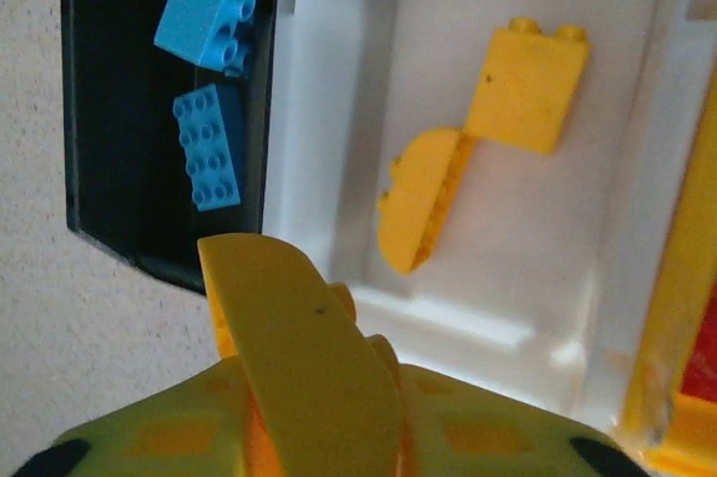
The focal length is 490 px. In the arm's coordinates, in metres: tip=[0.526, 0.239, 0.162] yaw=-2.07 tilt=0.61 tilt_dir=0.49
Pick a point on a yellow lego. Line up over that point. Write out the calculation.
Yellow lego: pixel (533, 70)
Spot straight below the gripper: (491, 243)
Error right in the image ≈ 0.019 m
Error up in the image ≈ 0.070 m
Image right, in the arm's axes = (cos(yaw), sin(yaw)) = (cos(-2.07), sin(-2.07)) = (-0.479, -0.878)
Image up, in the arm's axes = (-sin(yaw), cos(yaw)) = (0.878, -0.479)
Move = error right * image right + error up * image up = 0.019 * (-0.479, -0.878) + 0.070 * (0.878, -0.479) = (0.052, -0.050) m
Goal = tip + move = (0.526, 0.239) + (0.052, -0.050) = (0.578, 0.189) m
Distance to move = sqrt(0.052^2 + (-0.050)^2) = 0.072 m
Lined up to begin with (within 0.02 m)? 0.072 >= 0.02, so no
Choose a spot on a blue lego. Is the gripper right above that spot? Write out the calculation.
Blue lego: pixel (208, 14)
Spot straight below the gripper: (491, 243)
Error right in the image ≈ -0.072 m
Error up in the image ≈ 0.088 m
Image right, in the arm's axes = (cos(yaw), sin(yaw)) = (cos(-2.07), sin(-2.07)) = (-0.479, -0.878)
Image up, in the arm's axes = (-sin(yaw), cos(yaw)) = (0.878, -0.479)
Move = error right * image right + error up * image up = -0.072 * (-0.479, -0.878) + 0.088 * (0.878, -0.479) = (0.112, 0.021) m
Goal = tip + move = (0.526, 0.239) + (0.112, 0.021) = (0.638, 0.260) m
Distance to move = sqrt(0.112^2 + 0.021^2) = 0.114 m
Lined up (within 0.02 m)? 0.114 >= 0.02, so no
